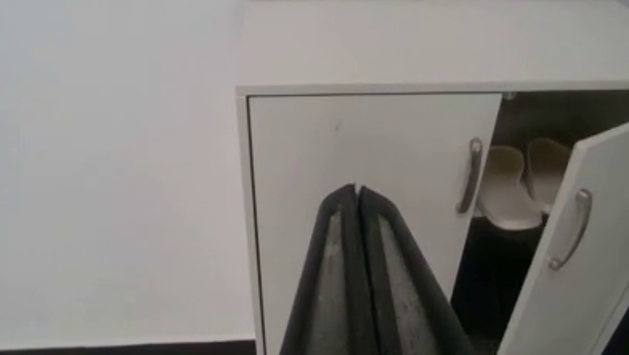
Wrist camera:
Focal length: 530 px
Input: If I'm looking through this camera, how far away is point (602, 206)?
Output: 0.512 metres.
Input: Quick sanity check: point (597, 60) more than 0.22 metres out from the camera?
Output: Yes.
Input: If I'm looking through this camera, how far away is point (623, 10)?
Output: 0.691 metres.
Input: Along the viewing direction, how far away is point (320, 73)?
Output: 0.480 metres.
Input: Distance between point (504, 163) and point (342, 79) please
Output: 0.328 metres.
Input: What's the extra depth of point (0, 187) beyond point (342, 79)?
Output: 0.332 metres.
